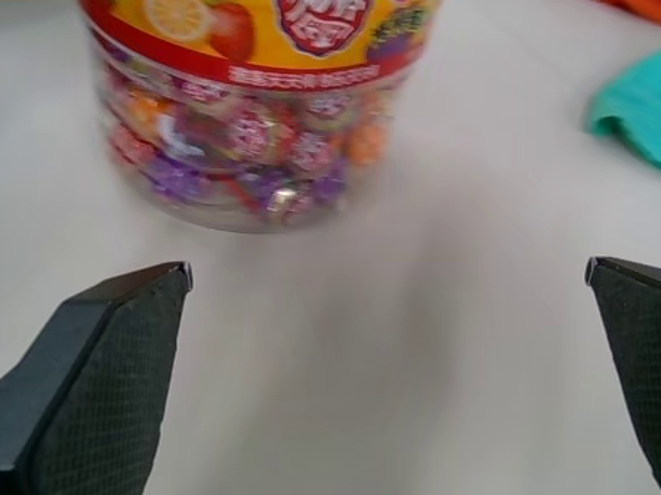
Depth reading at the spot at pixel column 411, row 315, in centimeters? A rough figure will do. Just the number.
21
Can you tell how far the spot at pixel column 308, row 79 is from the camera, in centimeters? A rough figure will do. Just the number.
18
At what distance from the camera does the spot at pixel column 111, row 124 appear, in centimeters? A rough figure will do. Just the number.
22
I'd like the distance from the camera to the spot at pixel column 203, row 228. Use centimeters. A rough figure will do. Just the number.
22
